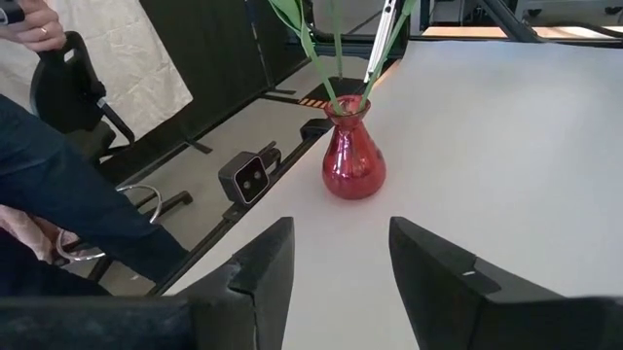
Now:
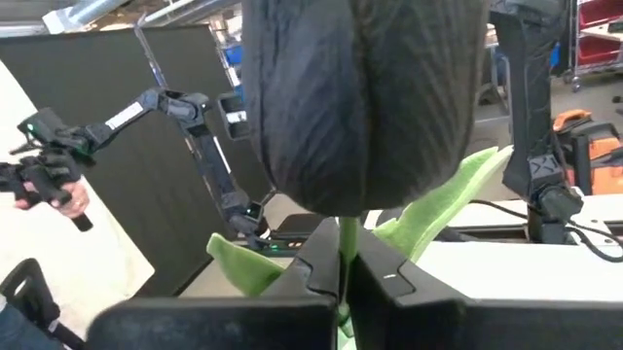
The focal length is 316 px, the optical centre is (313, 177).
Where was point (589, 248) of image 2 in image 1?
out of view
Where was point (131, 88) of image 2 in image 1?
out of view
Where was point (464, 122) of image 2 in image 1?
moved
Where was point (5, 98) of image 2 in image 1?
out of view
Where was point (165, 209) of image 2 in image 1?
[207, 39]
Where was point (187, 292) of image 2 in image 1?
[220, 127]
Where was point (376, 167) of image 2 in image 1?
moved
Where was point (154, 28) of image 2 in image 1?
out of view
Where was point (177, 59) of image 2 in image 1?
out of view
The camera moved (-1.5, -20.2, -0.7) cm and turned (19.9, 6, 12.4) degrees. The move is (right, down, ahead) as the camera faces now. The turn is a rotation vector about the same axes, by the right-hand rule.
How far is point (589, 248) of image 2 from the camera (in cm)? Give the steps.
In image 1: out of view, so can't triangulate
Depth by eye ≈ 49.3 cm
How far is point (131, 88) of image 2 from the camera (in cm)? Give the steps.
In image 1: out of view, so can't triangulate
Depth by eye ≈ 202.9 cm
